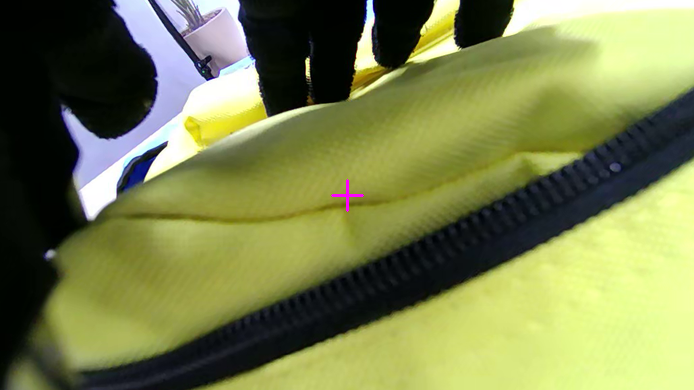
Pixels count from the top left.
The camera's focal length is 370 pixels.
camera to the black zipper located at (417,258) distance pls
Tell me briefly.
Around 55 mm.

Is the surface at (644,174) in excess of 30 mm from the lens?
yes

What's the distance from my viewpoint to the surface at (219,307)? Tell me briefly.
Somewhere near 61 mm.

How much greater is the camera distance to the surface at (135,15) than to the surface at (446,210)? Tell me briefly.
749 mm more distance.

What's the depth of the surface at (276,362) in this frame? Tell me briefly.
Its depth is about 58 mm.

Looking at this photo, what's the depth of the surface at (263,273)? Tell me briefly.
About 61 mm from the camera.

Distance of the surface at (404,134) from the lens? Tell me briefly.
The surface at (404,134) sits about 63 mm away.

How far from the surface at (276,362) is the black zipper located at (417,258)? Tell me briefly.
About 27 mm, straight-line.

